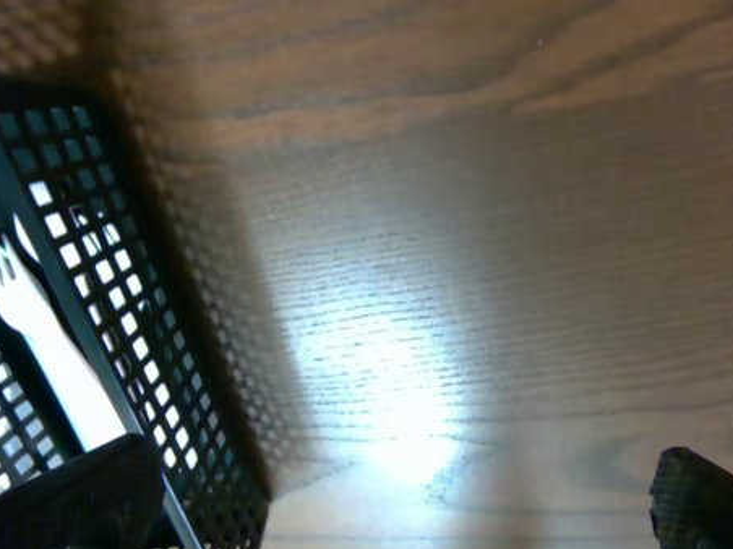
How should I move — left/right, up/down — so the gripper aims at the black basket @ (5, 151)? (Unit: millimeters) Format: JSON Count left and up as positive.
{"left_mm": 130, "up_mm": 41}
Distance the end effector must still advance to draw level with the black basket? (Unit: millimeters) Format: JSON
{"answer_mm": 101}
